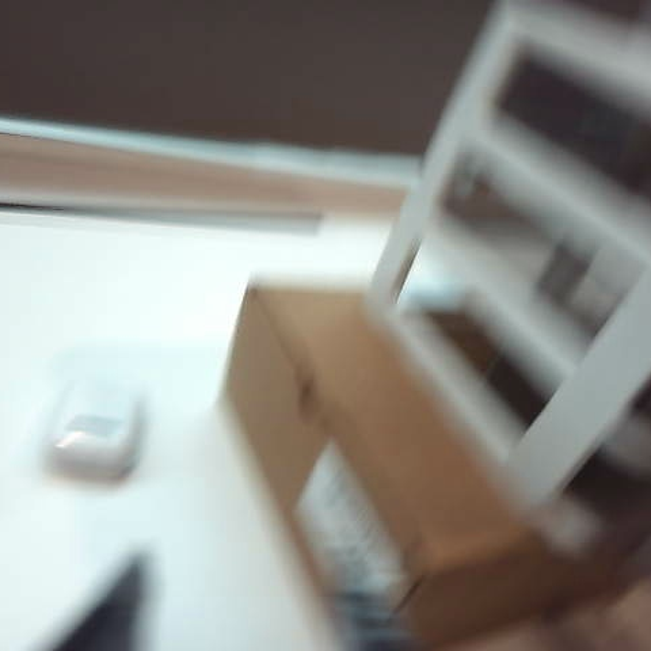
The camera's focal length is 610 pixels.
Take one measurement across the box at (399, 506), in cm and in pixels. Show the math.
True size ≈ 18.8 cm
Edge pixels: (237, 330), (506, 623)
Size in pixels = √((506 - 237)² + (623 - 330)²) = 398 px
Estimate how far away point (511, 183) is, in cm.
23.2
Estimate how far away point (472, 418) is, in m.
0.250
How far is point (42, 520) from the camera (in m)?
0.274
